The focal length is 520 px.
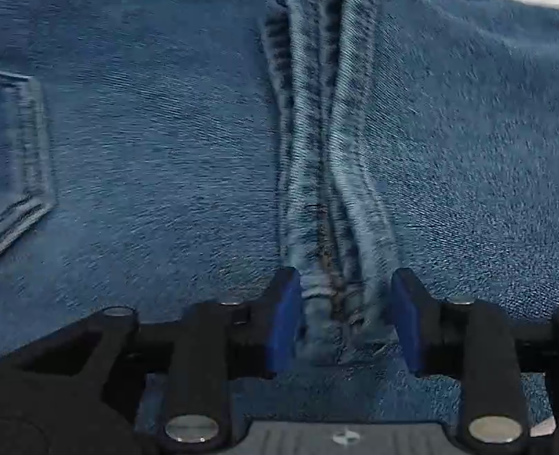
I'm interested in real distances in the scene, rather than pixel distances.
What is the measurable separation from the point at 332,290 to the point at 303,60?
0.278 ft

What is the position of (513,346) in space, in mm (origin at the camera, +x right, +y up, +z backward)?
(41, -22, -85)

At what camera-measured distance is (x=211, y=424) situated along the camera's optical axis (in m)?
0.070

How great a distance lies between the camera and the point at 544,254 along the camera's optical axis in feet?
0.582

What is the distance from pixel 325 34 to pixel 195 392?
0.494ft

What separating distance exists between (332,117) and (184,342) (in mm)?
109

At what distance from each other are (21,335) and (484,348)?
145mm

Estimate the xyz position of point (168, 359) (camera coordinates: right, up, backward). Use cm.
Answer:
(-2.2, -2.6, -9.8)

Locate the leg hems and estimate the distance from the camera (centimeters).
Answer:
(322, 137), 17.9 centimeters

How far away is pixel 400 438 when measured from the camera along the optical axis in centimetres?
6.5

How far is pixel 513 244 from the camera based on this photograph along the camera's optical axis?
177 millimetres

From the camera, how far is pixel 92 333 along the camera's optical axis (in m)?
0.096

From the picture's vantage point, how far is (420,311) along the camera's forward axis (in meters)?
0.111

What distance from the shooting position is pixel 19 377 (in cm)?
7.4

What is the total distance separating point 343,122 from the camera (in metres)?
0.177
